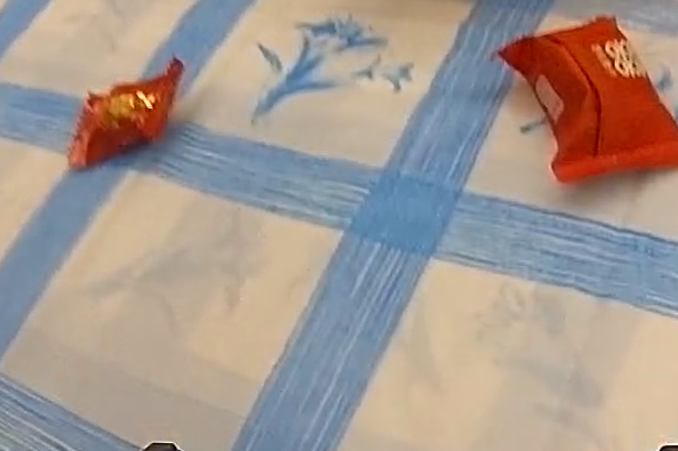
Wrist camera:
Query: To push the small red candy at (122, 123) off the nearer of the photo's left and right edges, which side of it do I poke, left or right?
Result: right
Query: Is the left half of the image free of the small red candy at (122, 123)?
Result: no
